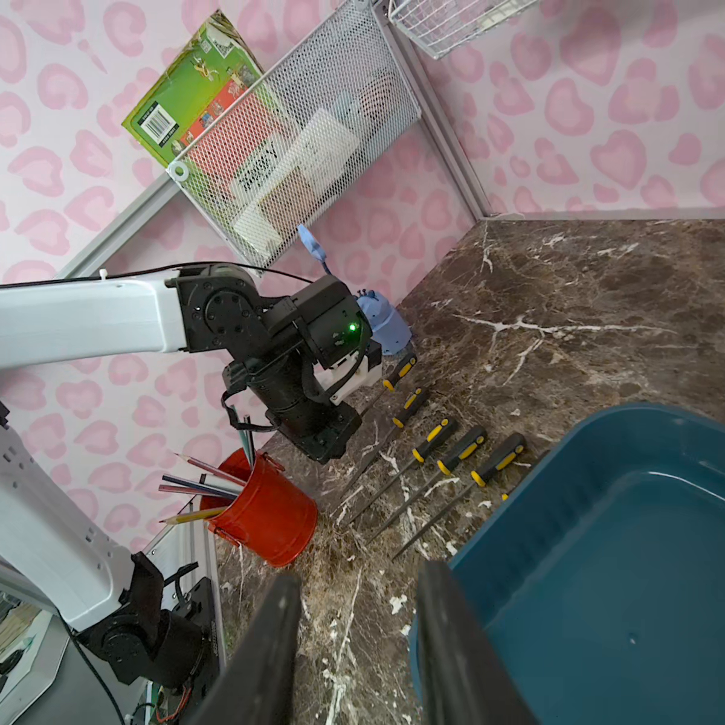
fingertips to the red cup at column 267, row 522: 0.413 m
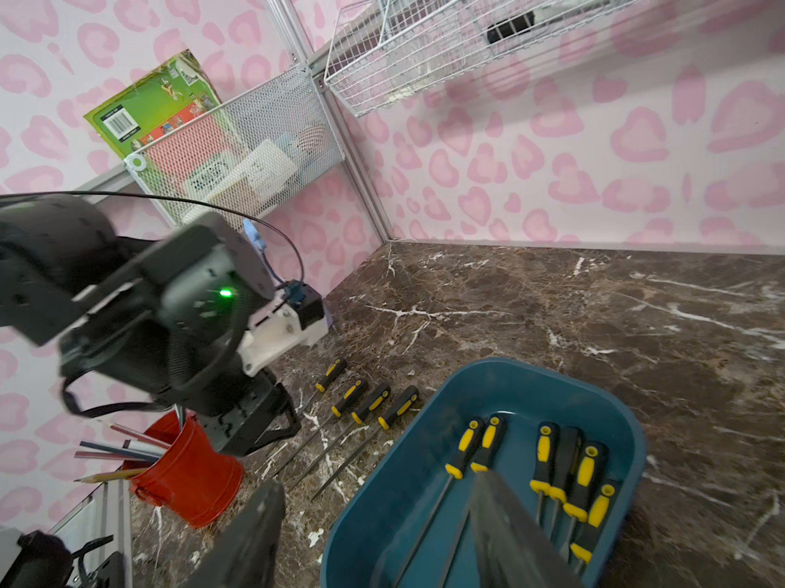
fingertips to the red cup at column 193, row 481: 0.427 m
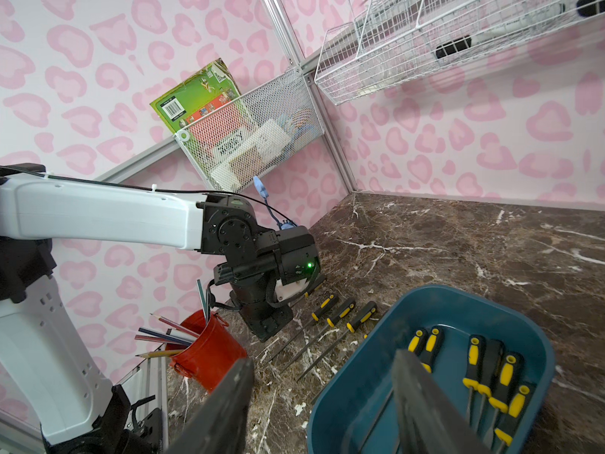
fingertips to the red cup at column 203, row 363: 0.429 m
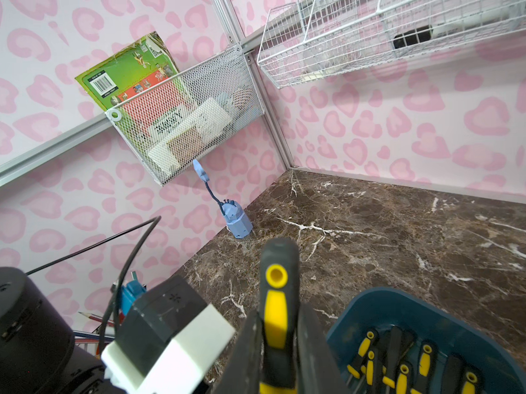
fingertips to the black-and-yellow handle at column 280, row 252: 0.032 m
